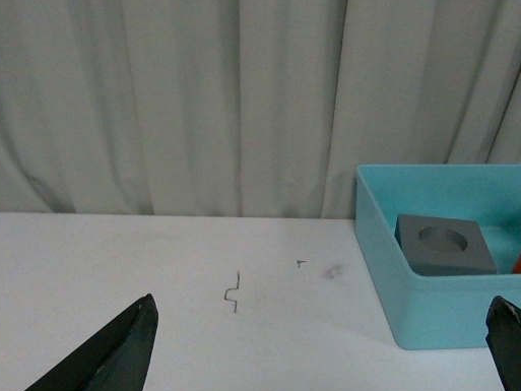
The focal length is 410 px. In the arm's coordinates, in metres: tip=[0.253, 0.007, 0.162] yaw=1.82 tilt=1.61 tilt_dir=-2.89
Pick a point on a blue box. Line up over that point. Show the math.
Blue box: at (440, 310)
Spot straight below the gripper: below the picture
Offset right in the picture ≈ 0.150 m
Offset up in the picture ≈ 0.209 m
Picture right, in the arm's axes = (cos(yaw), sin(yaw)) = (cos(1.82), sin(1.82)) = (-0.247, 0.969)
Picture up, in the arm's axes = (-sin(yaw), cos(yaw)) = (-0.969, -0.247)
Move = offset right * picture right + offset up * picture up = 0.150 * (-0.247, 0.969) + 0.209 * (-0.969, -0.247) = (-0.240, 0.094) m
New position = tip + move = (0.253, 0.007) + (-0.240, 0.094) = (0.013, 0.101) m
Length of the move = sqrt((-0.240)^2 + 0.094^2) = 0.258 m
Lined up before moving (within 0.02 m)? 0.258 >= 0.02, so no
